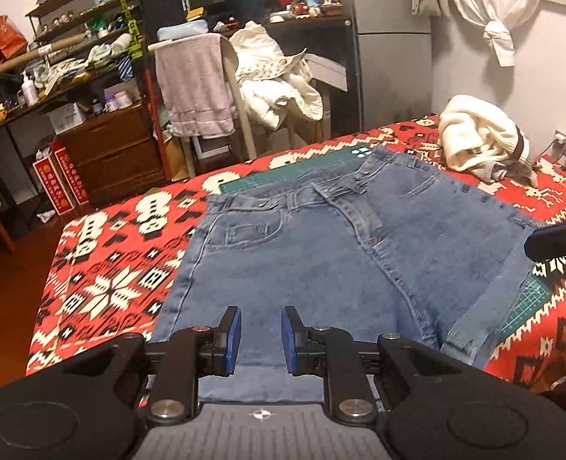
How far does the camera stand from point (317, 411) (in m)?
0.060

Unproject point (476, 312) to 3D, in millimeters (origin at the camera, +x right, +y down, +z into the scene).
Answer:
(195, 80, 271)

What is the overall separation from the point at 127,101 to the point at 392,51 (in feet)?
4.644

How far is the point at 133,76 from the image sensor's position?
133.8 centimetres

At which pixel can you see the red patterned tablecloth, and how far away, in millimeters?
[103, 267], 427 millimeters

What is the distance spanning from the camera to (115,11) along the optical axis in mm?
1289

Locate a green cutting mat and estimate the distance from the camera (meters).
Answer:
(530, 302), 0.280 meters

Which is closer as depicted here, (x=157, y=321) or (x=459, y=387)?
(x=459, y=387)

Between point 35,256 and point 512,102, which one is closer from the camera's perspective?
point 512,102

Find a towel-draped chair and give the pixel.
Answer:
[194, 82]

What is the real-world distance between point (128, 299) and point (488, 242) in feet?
1.532

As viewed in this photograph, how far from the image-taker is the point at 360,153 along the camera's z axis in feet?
1.943

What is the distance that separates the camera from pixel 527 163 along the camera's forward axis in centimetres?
41.8

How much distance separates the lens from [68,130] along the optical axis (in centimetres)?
136.4

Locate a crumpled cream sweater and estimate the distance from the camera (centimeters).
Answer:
(478, 138), 47.1 centimeters

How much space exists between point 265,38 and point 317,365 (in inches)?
52.47

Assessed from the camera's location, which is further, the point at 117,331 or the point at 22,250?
the point at 22,250

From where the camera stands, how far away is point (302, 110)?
113.1 cm

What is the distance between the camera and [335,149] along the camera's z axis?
62.5 cm

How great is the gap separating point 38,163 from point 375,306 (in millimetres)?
1958

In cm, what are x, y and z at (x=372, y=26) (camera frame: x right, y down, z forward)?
(47.5, -104.4, 136.1)
